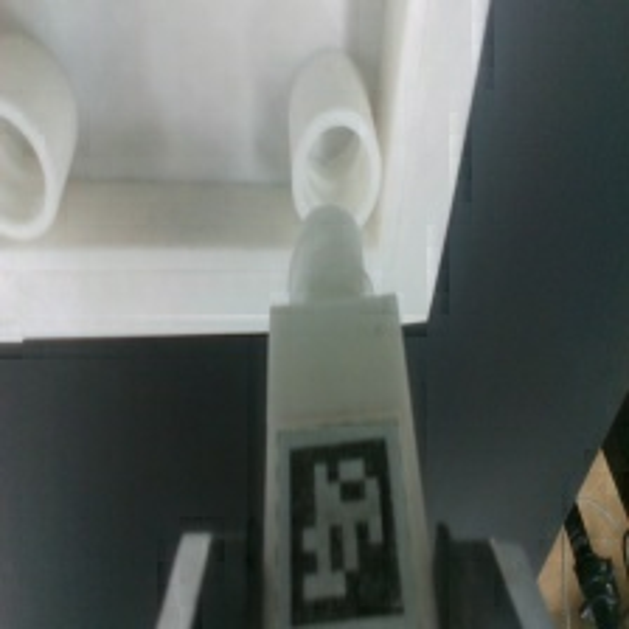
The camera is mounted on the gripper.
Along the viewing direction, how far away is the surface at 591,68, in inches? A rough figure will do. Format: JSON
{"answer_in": 7}
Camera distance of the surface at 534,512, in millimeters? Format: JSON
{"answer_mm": 315}
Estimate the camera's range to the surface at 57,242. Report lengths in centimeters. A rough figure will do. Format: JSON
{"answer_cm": 16}
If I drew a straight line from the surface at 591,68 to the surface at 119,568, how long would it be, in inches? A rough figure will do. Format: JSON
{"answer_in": 12}
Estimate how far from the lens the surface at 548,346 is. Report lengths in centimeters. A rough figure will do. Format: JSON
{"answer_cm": 25}
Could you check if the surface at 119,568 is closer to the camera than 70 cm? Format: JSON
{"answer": true}
